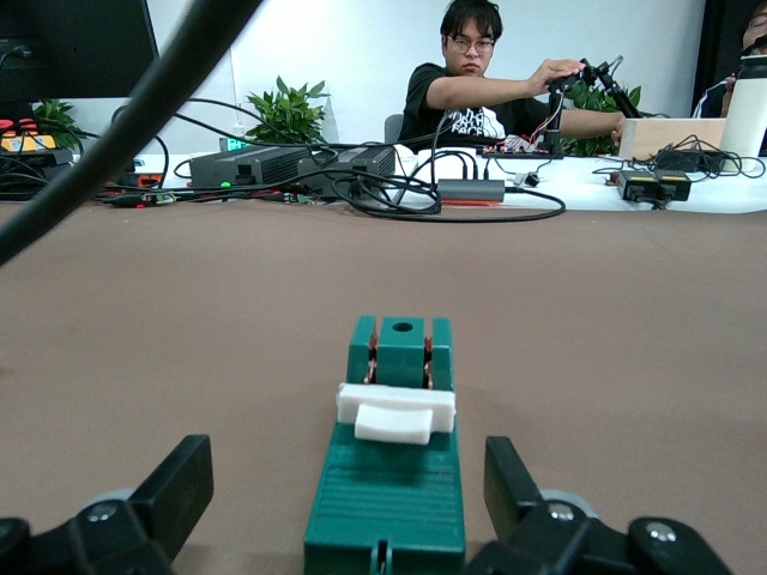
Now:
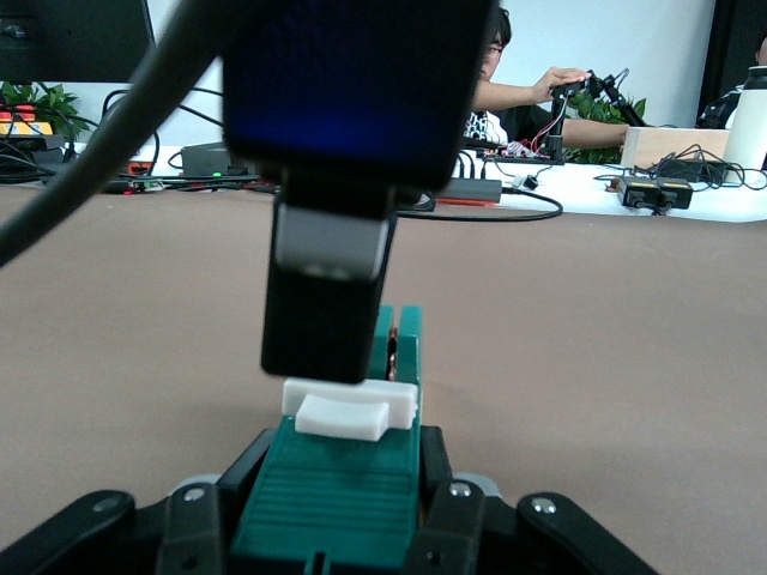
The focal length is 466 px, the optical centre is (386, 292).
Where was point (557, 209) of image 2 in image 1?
[560, 206]
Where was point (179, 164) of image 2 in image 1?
[186, 174]
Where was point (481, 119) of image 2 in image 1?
[477, 114]
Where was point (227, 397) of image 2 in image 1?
[269, 405]
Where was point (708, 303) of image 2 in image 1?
[710, 297]
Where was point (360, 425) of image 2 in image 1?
[411, 431]
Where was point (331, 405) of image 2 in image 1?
[382, 413]
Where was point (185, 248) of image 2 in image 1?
[206, 261]
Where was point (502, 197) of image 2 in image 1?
[506, 196]
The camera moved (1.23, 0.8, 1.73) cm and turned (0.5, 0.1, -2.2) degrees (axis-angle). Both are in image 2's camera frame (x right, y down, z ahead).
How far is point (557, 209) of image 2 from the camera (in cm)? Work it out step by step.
Same point in image 1: (560, 206)
Lens distortion: small
Without the rotation = (560, 206) rotated by (-0.5, -0.1, 2.2) degrees = (562, 217)
Disparity in y = 217 − 209 = 8 px, too small to triangulate
Depth ≈ 59.4 cm
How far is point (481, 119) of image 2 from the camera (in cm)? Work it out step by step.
Same point in image 1: (477, 114)
Lens distortion: small
Without the rotation = (477, 114) rotated by (-0.5, -0.1, 2.2) degrees = (483, 122)
Disparity in y = 122 − 119 = 3 px, too small to triangulate
Depth ≈ 164.2 cm
